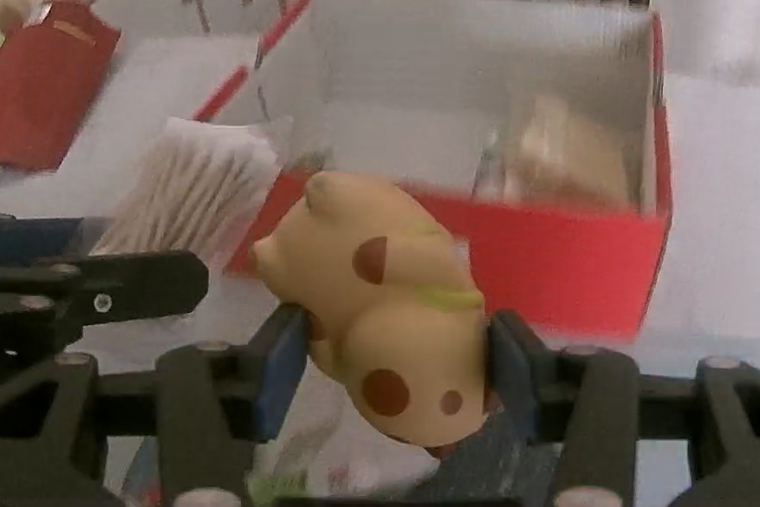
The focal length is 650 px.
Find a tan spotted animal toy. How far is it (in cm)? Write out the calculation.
Pixel: (382, 282)
Edge pixels: (308, 182), (469, 435)
Size in the image = sqrt((469 - 308)^2 + (435 - 182)^2) = 300 px
True size: about 6.6 cm
Distance = focal length * true size / size in the image = 650 * 6.6 / 300 = 14.3 cm
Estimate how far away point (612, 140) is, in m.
0.437
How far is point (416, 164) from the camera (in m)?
0.487
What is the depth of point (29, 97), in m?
0.571
